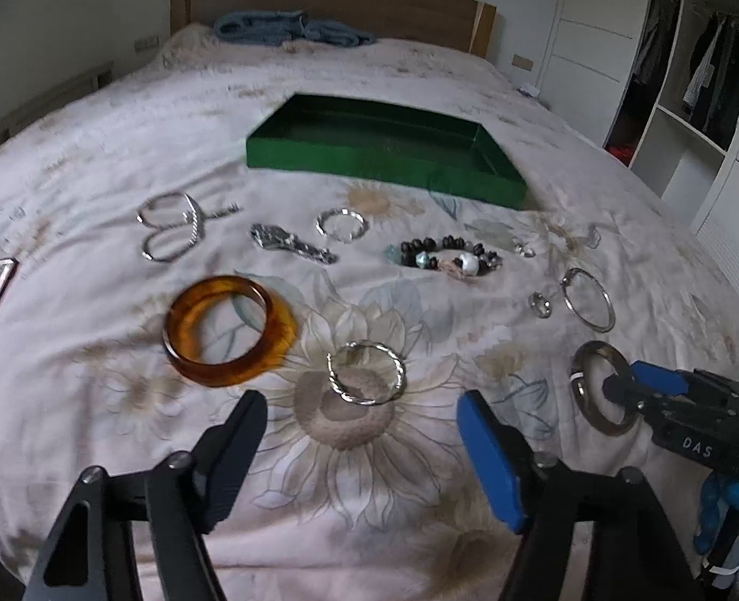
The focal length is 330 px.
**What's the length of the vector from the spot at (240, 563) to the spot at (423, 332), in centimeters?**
~16.2 centimeters

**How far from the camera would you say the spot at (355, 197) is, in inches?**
Its depth is about 11.2 inches.

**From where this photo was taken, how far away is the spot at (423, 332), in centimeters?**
Approximately 19.5 centimeters.

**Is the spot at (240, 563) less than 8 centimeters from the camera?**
no

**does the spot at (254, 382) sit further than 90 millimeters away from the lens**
yes

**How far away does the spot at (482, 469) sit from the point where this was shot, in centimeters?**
The camera is 8.4 centimeters from the spot at (482, 469).

